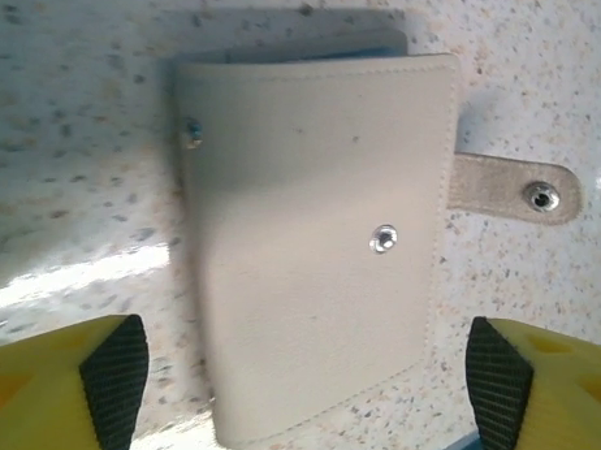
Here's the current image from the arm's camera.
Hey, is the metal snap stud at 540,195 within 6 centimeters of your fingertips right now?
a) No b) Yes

a

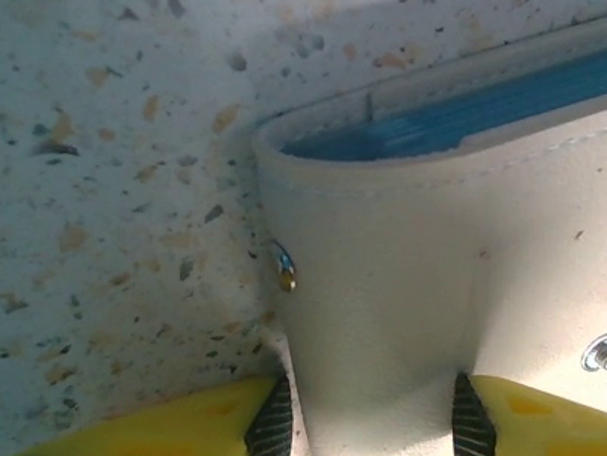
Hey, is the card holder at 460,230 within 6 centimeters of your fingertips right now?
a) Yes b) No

a

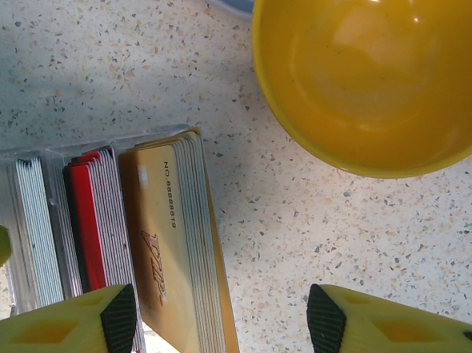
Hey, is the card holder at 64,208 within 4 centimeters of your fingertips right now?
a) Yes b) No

b

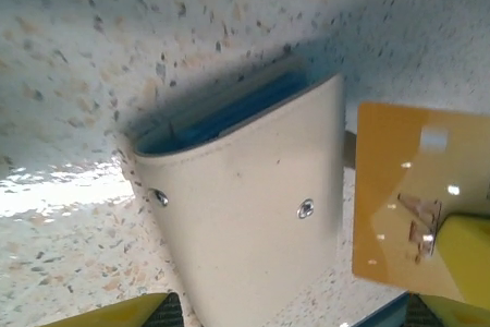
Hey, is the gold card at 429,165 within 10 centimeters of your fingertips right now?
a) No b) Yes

b

